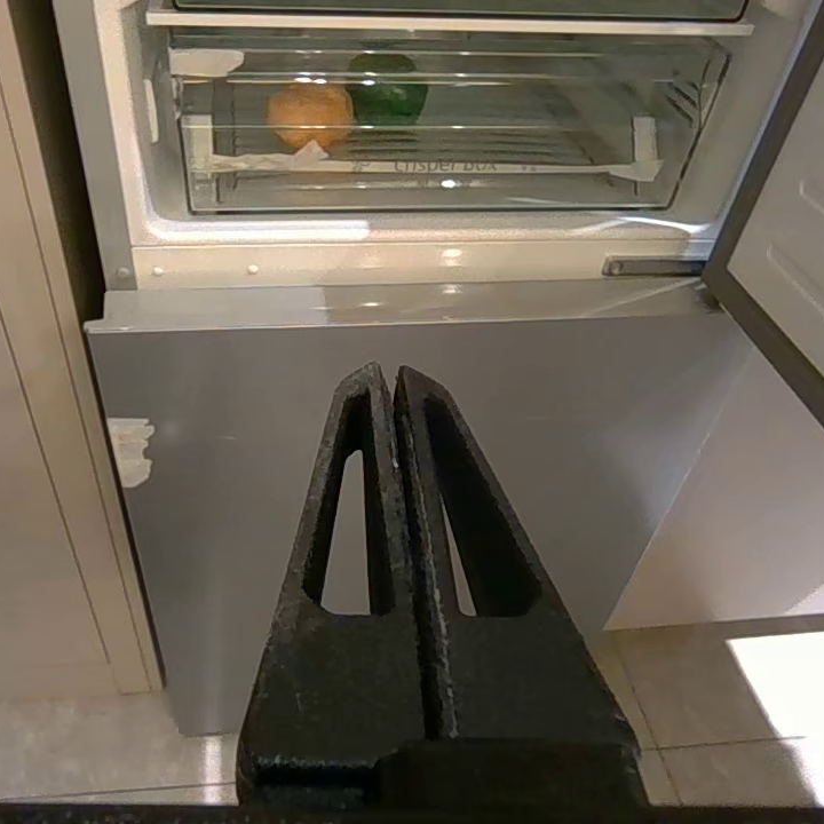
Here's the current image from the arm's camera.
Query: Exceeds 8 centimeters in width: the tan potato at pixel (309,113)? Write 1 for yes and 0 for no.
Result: 0
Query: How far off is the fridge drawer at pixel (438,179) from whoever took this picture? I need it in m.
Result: 0.669 meters
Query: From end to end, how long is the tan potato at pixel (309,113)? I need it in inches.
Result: 2.9 inches
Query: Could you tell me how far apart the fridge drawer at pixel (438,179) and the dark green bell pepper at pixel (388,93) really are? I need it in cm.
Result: 9.1 centimeters
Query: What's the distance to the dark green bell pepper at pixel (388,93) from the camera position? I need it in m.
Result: 0.615 meters
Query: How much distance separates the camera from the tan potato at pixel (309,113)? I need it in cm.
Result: 61.4 centimeters
